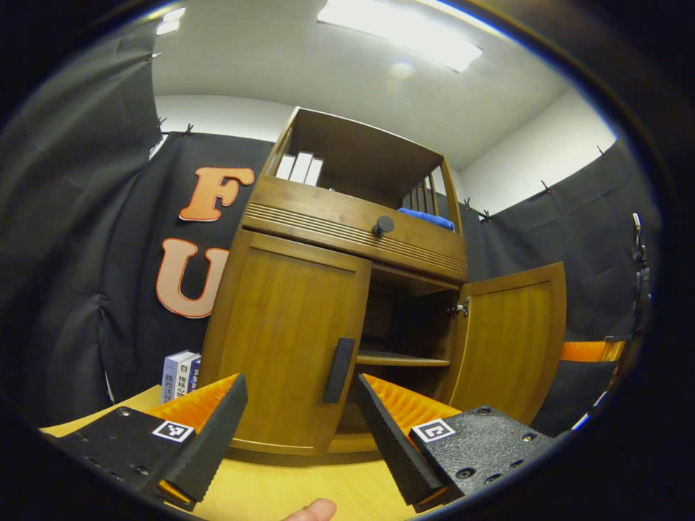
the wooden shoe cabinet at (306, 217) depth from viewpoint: 45.2 centimetres
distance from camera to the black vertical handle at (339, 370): 35.1 centimetres
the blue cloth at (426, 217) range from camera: 59.1 centimetres
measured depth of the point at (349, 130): 71.9 centimetres
